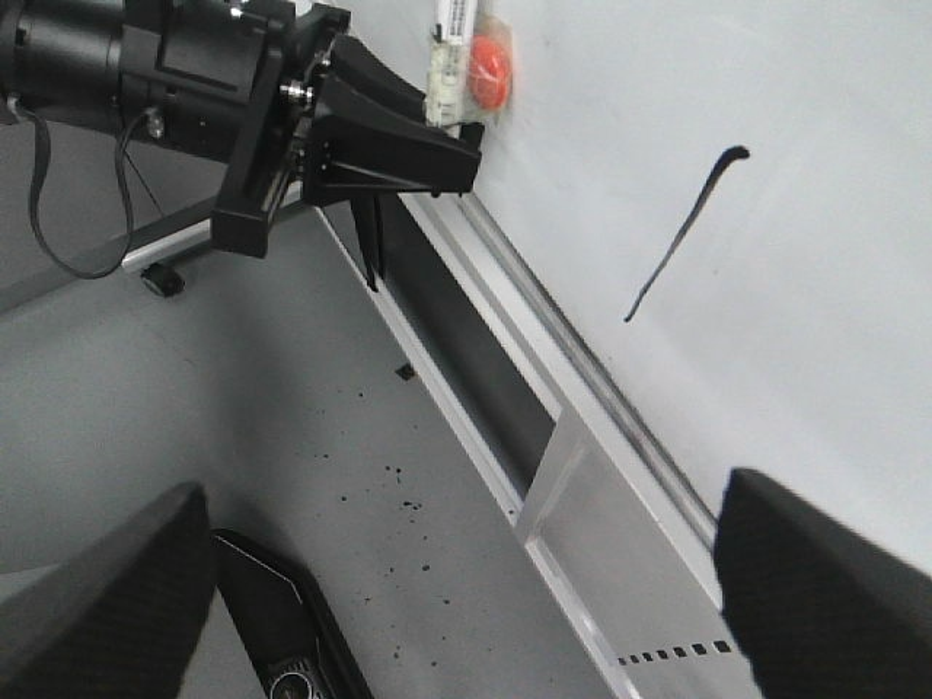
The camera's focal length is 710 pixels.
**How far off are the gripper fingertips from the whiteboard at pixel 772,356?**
135 mm

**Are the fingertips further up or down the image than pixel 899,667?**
up

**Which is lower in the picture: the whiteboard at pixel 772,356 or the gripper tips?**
the gripper tips

